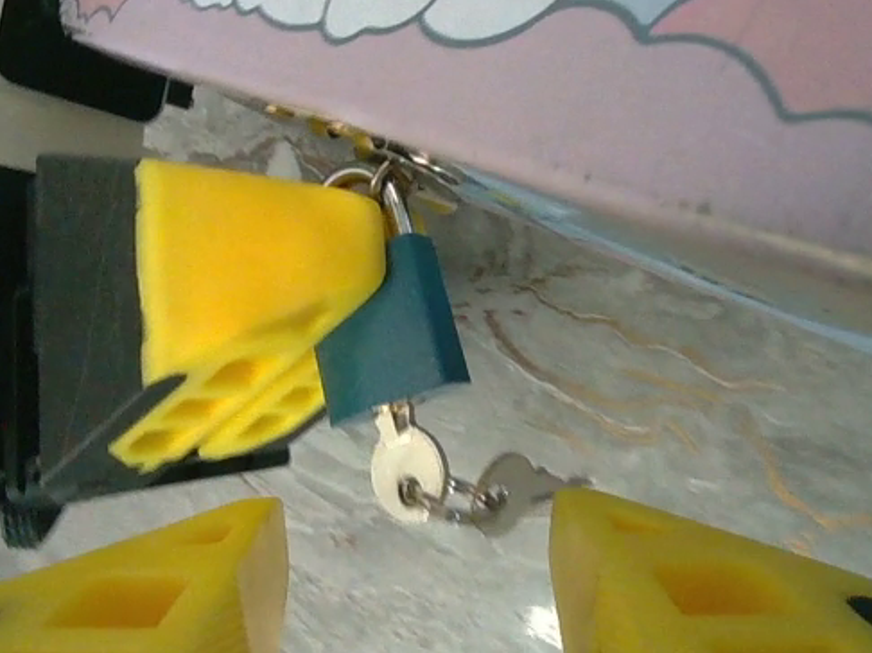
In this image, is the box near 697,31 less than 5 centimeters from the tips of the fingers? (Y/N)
N.

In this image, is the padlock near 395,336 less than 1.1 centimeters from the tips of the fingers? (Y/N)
N.

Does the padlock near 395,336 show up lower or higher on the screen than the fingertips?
Higher.

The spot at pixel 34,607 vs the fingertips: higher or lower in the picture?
Lower.

